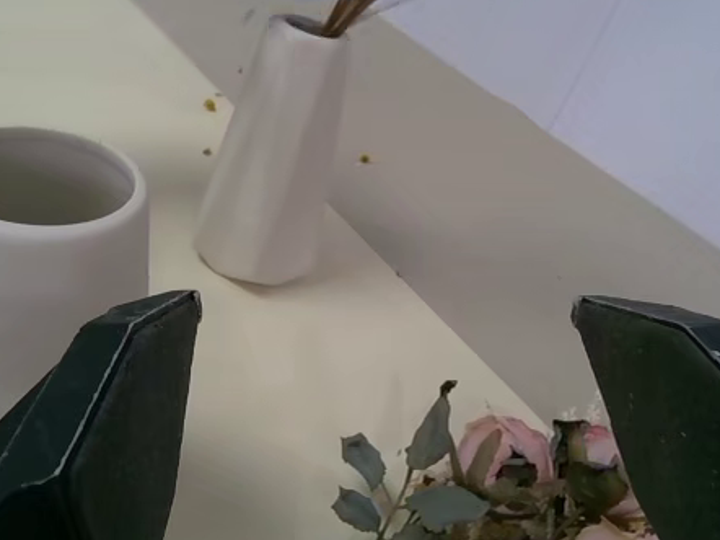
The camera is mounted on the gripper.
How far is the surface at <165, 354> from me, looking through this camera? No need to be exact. Around 9 centimetres
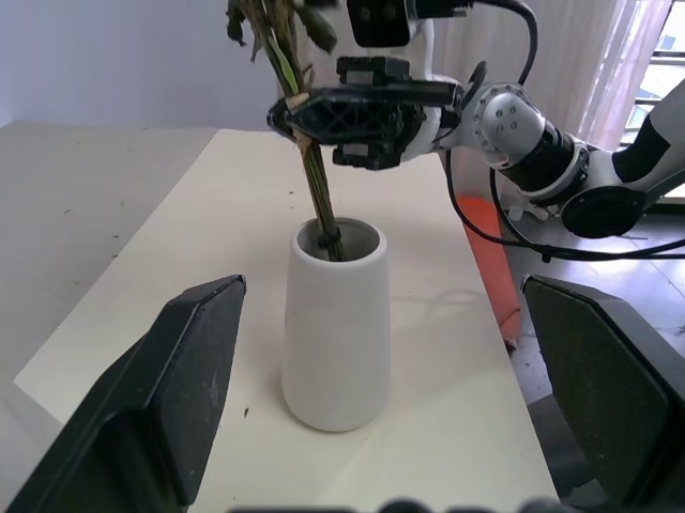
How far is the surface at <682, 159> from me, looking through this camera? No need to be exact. Around 32 centimetres
